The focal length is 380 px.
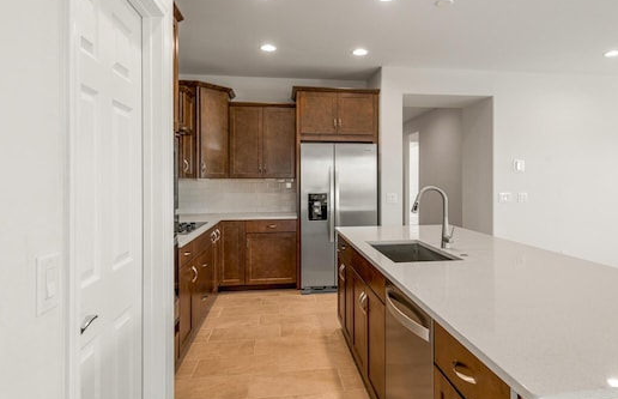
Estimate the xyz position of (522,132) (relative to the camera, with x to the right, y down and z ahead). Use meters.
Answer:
(2.75, -0.86, 4.63)

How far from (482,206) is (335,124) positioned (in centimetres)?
228

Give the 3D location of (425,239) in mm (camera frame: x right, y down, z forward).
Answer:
(815, 273, 2562)

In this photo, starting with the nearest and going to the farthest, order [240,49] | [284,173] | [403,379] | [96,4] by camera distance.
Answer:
[96,4], [403,379], [240,49], [284,173]

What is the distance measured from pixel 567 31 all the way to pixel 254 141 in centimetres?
350

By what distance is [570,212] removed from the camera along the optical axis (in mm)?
4742

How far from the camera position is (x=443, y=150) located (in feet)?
20.4

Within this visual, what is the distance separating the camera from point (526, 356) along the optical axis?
2.80ft

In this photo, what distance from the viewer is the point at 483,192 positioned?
16.0 feet

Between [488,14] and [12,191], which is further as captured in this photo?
[488,14]

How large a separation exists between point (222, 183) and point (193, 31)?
6.68 ft

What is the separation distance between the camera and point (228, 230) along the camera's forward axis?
447cm

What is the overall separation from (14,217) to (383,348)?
1550 mm

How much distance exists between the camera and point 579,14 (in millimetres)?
2970

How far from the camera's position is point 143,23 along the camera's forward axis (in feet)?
5.19

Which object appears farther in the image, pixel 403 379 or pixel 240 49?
pixel 240 49

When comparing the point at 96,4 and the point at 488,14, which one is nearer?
the point at 96,4

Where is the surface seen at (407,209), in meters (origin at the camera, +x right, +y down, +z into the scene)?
(2.04, 0.19, 7.57)

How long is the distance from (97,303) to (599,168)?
5773 mm

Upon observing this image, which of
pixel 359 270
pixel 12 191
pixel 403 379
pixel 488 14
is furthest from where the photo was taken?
pixel 488 14

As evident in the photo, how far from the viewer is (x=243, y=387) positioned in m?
2.42

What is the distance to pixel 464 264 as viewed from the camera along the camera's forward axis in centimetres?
178

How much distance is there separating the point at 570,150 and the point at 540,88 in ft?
2.99
